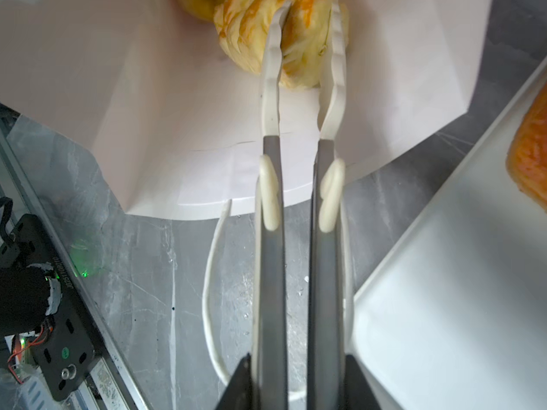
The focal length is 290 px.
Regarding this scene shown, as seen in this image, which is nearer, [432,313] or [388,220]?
[432,313]

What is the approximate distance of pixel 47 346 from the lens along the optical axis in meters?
0.325

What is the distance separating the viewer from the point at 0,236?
40.0cm

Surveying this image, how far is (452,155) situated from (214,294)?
0.219 metres

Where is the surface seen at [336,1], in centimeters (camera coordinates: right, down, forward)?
(3.2, -9.6, 14.5)

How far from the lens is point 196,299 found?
271 millimetres

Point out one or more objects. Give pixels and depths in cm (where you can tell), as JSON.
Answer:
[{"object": "white rectangular tray", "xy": [491, 335], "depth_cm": 17.2}, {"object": "white cord handle", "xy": [206, 290]}]

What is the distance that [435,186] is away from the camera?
0.661ft

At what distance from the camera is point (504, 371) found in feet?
0.547

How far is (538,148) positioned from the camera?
15.6cm

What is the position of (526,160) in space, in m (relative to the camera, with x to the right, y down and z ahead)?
(0.148, -0.024, 0.159)

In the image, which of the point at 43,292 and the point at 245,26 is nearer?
the point at 245,26

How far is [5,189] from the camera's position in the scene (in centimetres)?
42.4

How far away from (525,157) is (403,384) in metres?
0.154

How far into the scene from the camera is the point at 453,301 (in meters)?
0.183

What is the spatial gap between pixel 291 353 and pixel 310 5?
219 mm

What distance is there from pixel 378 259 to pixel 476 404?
10.0 cm

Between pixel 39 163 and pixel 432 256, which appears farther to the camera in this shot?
pixel 39 163
